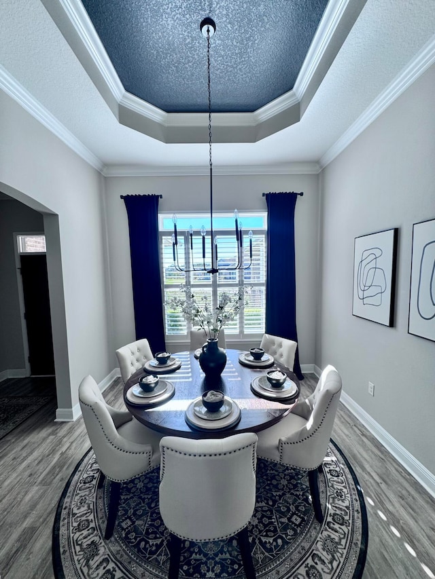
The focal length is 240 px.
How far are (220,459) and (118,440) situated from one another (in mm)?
797

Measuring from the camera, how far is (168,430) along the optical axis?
1.40 metres

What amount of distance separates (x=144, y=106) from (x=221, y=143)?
93 centimetres

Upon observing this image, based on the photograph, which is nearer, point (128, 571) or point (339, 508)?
point (128, 571)

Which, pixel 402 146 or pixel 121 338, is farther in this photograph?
pixel 121 338

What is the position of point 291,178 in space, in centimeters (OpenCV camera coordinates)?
(114, -172, 368)

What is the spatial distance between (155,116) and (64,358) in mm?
2993

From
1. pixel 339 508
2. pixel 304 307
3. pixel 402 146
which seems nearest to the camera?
pixel 339 508

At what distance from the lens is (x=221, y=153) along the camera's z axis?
3189 mm

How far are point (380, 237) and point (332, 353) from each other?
177cm

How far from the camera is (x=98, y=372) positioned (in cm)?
342

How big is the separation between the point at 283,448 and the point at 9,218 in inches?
192

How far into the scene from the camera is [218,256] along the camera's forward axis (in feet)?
12.3

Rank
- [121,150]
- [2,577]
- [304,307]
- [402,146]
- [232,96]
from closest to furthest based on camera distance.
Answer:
[2,577] → [402,146] → [232,96] → [121,150] → [304,307]

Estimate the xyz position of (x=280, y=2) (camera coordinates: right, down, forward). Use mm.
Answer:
(439, -2008, 1659)

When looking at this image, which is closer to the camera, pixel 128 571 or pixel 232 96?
pixel 128 571

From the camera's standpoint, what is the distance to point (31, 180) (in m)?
2.25

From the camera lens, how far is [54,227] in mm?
2635

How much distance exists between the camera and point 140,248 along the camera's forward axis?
370 cm

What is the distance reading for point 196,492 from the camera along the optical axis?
1.07m

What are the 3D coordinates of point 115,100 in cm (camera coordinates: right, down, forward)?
(-105, -194, 244)

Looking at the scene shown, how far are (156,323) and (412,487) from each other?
3291 millimetres

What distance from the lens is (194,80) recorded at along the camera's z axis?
231 centimetres
